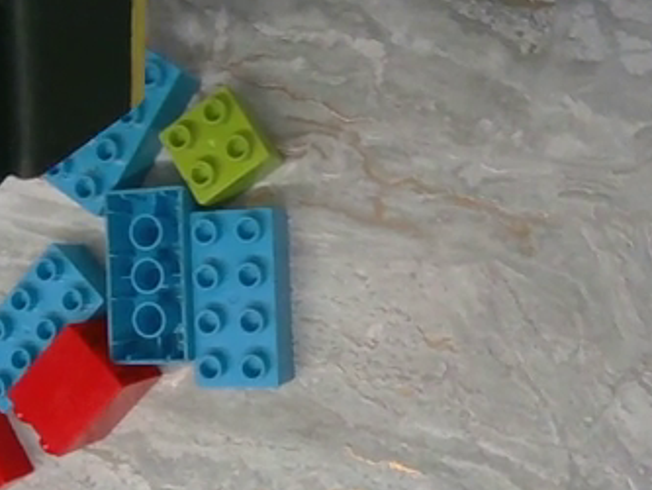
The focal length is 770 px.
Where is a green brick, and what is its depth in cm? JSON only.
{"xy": [220, 149], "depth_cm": 27.5}
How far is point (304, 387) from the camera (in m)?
0.286
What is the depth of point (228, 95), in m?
0.275
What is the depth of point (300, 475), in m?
0.286
